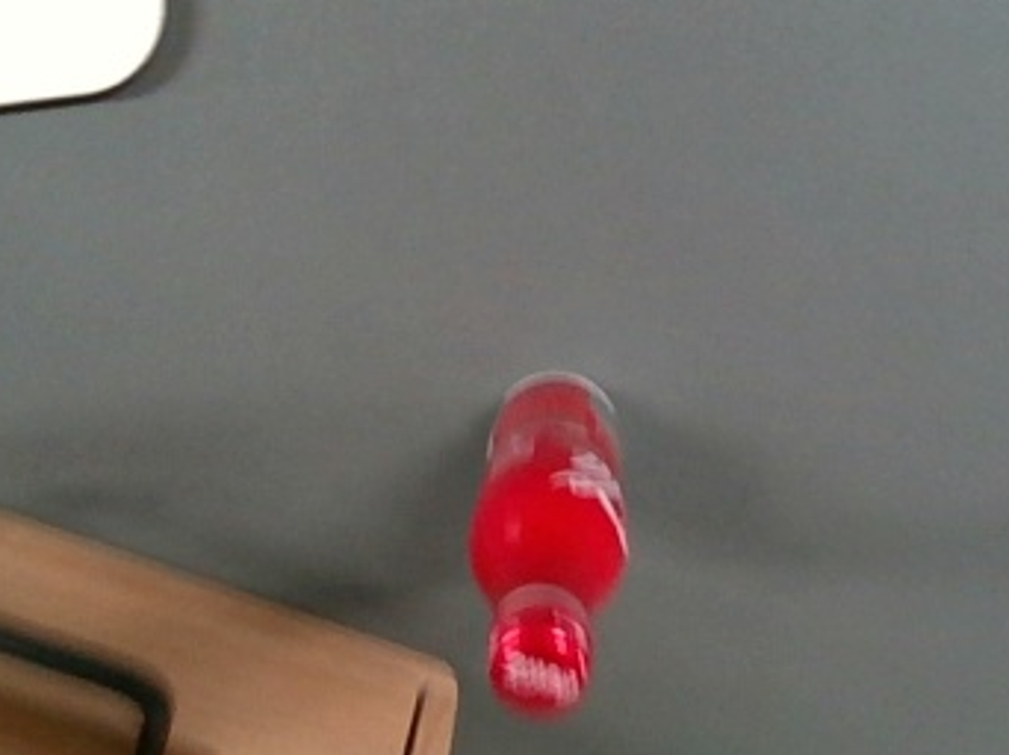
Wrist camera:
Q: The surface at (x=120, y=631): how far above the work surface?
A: 49 mm
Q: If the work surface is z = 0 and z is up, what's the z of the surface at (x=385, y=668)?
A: 19 mm
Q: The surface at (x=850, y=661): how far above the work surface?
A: 0 mm
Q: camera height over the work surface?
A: 431 mm
